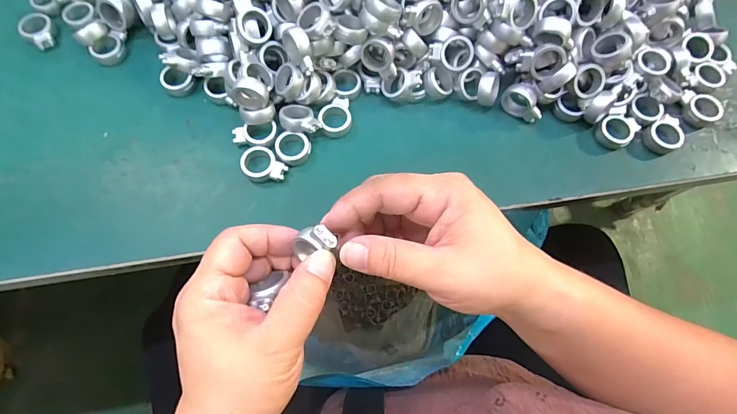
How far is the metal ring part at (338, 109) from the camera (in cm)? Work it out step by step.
Edges: (336, 97), (336, 137)
True span ≈ 3.2 cm
Span in the image = 137 - 97 = 40 px
Focal length ≈ 380 px
Distance = focal length * true span / span in the image = 380 * 3.2 / 40 = 30.4 cm
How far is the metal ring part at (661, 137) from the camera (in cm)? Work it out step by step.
Edges: (643, 143), (678, 120)
True span ≈ 3.4 cm
Span in the image = sqrt((678 - 643)^2 + (143 - 120)^2) = 42 px
Distance = focal length * true span / span in the image = 380 * 3.4 / 42 = 30.8 cm
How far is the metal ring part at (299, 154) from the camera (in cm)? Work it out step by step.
Edges: (274, 148), (311, 148)
True span ≈ 2.9 cm
Span in the image = 311 - 274 = 37 px
Distance = focal length * true span / span in the image = 380 * 2.9 / 37 = 29.8 cm
